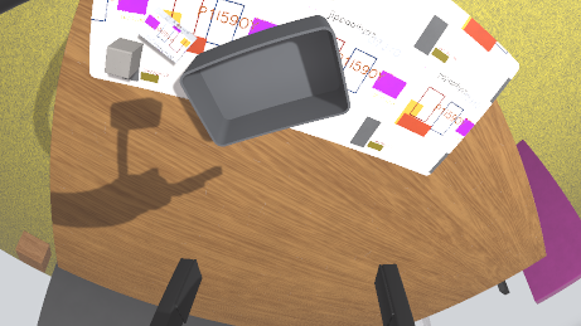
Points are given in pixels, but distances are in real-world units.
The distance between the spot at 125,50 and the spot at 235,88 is 5 inches.
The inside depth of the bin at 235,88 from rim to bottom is 2 inches.
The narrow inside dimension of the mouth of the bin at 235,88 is 4 inches.
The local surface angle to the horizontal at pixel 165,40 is 0°.
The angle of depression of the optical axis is 48°.
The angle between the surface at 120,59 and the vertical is 90°.
